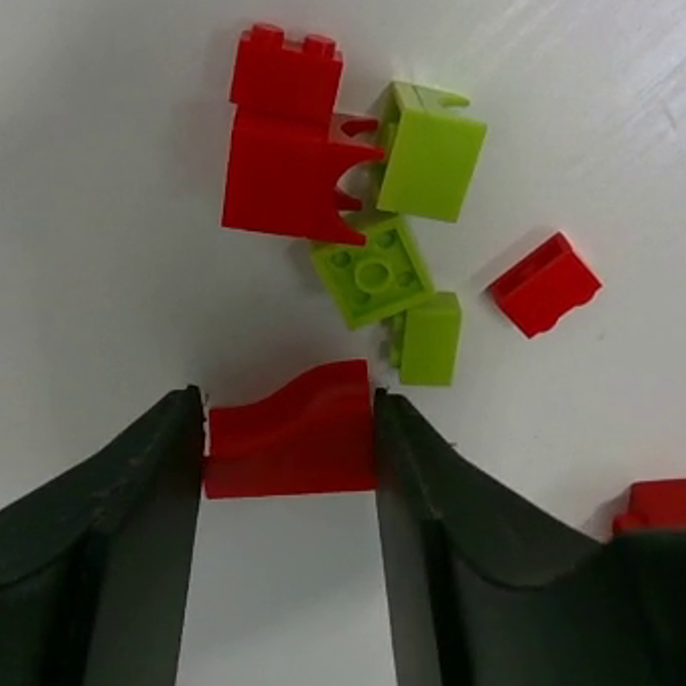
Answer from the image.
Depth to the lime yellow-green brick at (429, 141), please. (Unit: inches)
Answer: 4.6 inches.
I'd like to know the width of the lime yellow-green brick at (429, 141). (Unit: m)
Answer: 0.014 metres.
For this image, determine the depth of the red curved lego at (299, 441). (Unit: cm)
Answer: 14.5 centimetres.
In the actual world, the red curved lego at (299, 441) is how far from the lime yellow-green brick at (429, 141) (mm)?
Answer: 60 millimetres.
